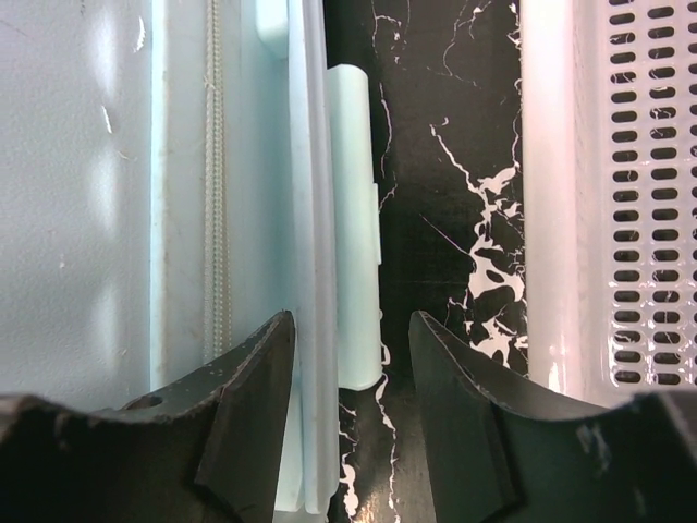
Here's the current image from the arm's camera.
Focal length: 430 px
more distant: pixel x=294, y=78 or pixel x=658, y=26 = pixel x=658, y=26
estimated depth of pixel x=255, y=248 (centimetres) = 12.8
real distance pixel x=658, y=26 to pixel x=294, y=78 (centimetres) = 18.1
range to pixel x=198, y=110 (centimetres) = 11.2
